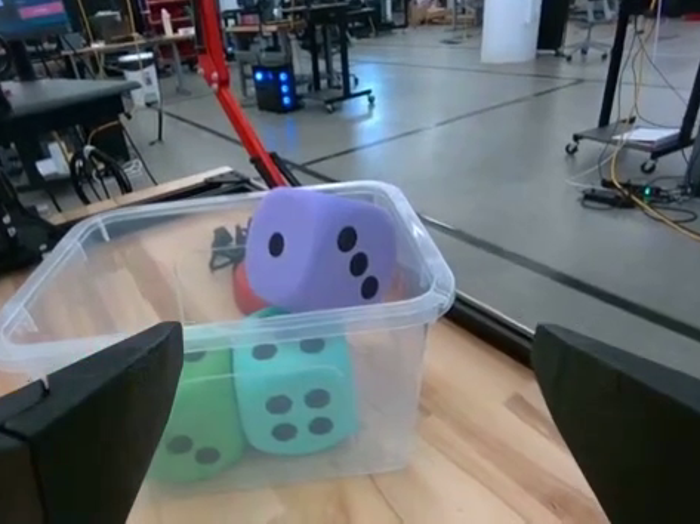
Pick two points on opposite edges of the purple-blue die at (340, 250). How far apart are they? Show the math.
Actual size ~ 10.6 cm
Edges: (246, 250), (394, 250)
Apparent size = 394 - 246 = 148 px
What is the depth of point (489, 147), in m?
3.564
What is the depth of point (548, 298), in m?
1.923
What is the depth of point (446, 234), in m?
2.468
